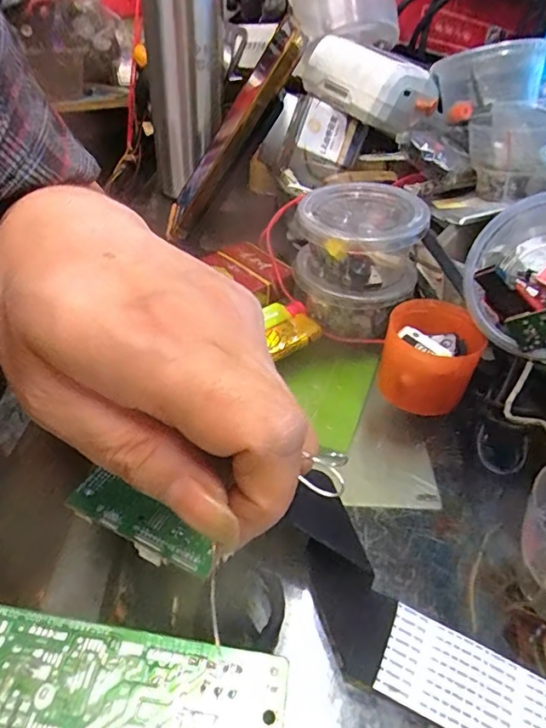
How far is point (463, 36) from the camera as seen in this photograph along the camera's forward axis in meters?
0.449

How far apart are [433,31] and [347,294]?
14.38 inches

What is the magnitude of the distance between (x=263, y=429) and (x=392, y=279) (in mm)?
224

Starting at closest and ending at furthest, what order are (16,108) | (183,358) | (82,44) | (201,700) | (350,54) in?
(183,358)
(201,700)
(16,108)
(350,54)
(82,44)

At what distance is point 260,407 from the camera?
12.7 cm

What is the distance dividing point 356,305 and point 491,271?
0.281 feet

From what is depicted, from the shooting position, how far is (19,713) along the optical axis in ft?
0.494

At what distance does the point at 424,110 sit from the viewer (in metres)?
0.392

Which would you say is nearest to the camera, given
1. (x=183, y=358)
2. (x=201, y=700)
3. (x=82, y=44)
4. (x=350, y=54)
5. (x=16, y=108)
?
(x=183, y=358)

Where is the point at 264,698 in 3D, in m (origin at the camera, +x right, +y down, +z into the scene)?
(-0.003, 0.106, 0.161)

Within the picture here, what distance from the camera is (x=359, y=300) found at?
305mm

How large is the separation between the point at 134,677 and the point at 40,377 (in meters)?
0.099

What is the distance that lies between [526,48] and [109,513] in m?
0.351

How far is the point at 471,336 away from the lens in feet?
0.949

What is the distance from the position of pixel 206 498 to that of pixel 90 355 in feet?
0.164

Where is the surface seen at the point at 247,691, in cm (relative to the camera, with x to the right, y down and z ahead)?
(-0.8, 10.5, 16.2)

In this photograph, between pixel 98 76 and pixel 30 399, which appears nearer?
pixel 30 399

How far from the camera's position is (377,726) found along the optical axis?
0.572ft

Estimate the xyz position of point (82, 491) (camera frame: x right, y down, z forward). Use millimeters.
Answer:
(-82, 55, 218)

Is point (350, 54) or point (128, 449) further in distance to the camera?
point (350, 54)

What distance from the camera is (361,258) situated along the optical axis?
31.3 centimetres

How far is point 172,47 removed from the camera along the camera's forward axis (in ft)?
1.374

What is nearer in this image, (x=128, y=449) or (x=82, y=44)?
(x=128, y=449)
